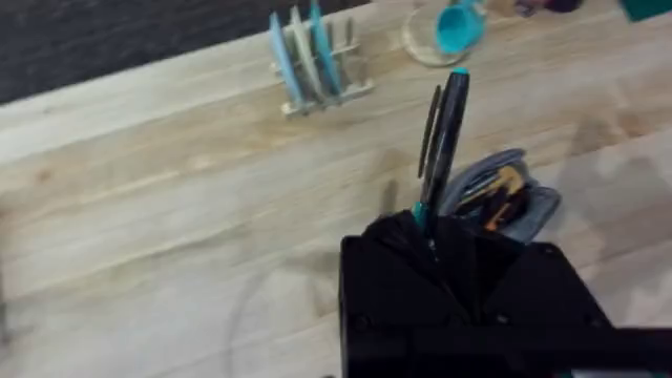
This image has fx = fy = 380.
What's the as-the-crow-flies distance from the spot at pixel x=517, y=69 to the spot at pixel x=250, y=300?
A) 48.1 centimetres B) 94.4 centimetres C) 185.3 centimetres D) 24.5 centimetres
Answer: A
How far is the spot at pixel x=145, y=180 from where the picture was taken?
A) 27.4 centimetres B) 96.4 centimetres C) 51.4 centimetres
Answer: C
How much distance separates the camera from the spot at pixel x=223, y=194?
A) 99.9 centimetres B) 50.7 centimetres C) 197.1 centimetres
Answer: B
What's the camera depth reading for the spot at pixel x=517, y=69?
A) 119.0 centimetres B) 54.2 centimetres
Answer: B
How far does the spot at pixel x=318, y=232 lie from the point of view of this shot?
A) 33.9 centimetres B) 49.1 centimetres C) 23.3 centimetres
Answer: B
